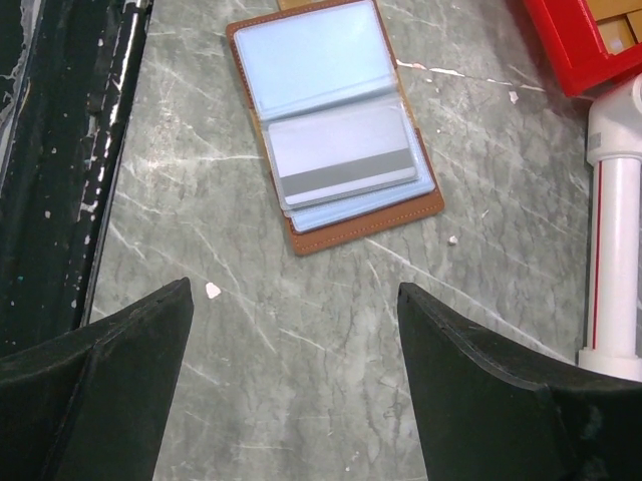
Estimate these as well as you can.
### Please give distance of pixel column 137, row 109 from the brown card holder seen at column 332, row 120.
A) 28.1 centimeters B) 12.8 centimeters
B

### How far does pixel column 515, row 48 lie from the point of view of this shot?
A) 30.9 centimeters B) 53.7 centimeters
A

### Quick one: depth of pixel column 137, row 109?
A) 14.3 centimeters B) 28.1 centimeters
B

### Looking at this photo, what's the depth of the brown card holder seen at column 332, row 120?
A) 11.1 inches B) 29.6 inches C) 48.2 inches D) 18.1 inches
A

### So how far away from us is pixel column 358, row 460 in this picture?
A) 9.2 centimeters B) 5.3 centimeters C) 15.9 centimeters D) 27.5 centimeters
D

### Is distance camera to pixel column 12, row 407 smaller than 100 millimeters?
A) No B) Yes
B

